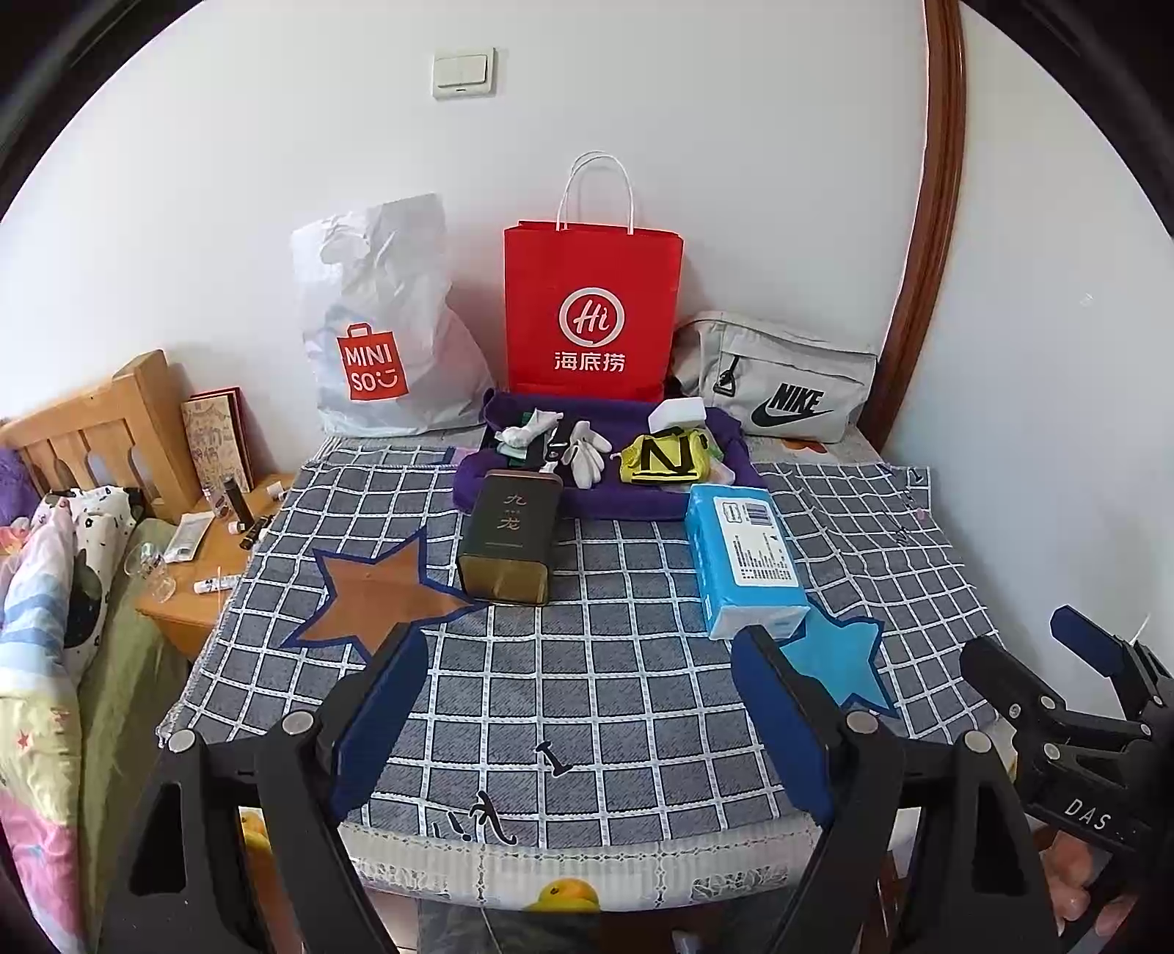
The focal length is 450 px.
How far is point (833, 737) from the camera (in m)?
0.067
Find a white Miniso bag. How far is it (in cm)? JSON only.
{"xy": [382, 323], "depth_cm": 45.0}
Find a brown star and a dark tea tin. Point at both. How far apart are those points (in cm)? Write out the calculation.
Brown star: at (367, 595), depth ≈ 39.2 cm
Dark tea tin: at (511, 536), depth ≈ 38.3 cm
Offset in the image plane ≈ 15.5 cm
Depth offset = 39.2 − 38.3 = 0.9 cm
Total distance = √(offset in the image plane² + depth offset²) = √(15.5² + 0.9²) = 15.5 cm
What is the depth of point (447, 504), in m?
0.492
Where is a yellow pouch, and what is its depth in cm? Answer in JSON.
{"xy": [661, 459], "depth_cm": 54.1}
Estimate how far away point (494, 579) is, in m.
0.384
